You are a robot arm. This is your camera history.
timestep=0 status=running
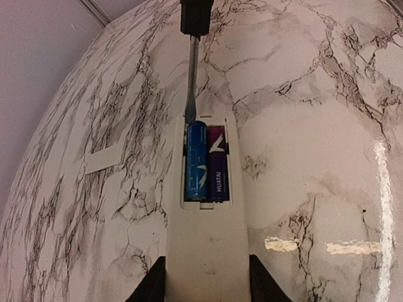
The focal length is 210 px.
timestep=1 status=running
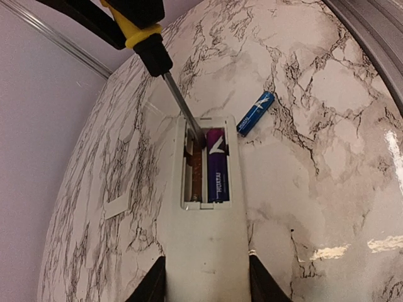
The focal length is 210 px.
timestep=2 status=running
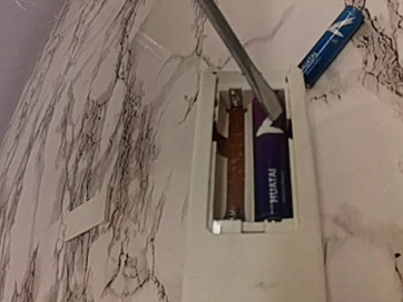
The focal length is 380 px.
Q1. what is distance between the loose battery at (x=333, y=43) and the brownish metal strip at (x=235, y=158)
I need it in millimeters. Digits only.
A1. 80

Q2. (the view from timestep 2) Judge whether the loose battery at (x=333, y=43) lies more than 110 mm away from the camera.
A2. Yes

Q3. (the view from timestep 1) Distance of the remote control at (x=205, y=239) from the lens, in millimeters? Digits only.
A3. 85

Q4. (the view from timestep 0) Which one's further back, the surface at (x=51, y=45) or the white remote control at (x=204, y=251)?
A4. surface at (x=51, y=45)

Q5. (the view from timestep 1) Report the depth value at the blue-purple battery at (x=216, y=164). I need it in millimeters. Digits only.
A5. 108

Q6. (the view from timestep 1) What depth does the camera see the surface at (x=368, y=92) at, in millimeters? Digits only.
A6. 114

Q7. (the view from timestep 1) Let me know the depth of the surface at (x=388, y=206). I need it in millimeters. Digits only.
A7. 82

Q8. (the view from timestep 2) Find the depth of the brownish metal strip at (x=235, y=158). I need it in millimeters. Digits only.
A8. 109

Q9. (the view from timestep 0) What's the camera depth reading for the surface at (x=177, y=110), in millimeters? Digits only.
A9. 176

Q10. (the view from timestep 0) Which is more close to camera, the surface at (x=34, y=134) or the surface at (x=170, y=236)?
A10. surface at (x=170, y=236)

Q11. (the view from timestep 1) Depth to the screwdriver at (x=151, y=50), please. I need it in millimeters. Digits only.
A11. 86

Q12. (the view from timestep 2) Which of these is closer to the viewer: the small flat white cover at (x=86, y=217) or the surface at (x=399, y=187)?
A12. surface at (x=399, y=187)

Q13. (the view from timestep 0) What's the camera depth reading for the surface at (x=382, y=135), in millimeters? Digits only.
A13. 91

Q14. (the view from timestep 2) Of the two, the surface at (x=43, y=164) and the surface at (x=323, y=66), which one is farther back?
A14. surface at (x=43, y=164)

